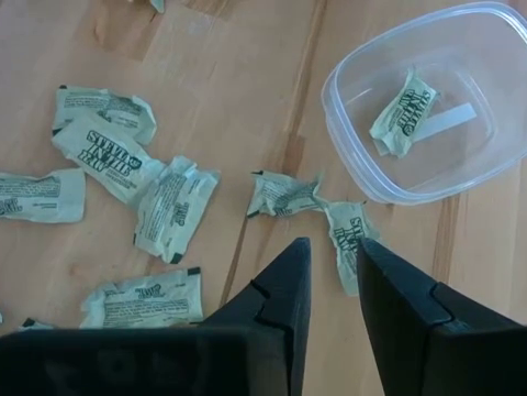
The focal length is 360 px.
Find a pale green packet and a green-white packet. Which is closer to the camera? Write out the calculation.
Pale green packet: pixel (399, 122), depth ≈ 23.1 cm
Green-white packet: pixel (176, 198), depth ≈ 19.4 cm
Comparison: 19.4 < 23.1
Closer to the camera: green-white packet
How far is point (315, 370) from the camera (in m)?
0.195
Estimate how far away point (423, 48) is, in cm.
23.7
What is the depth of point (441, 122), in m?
0.246
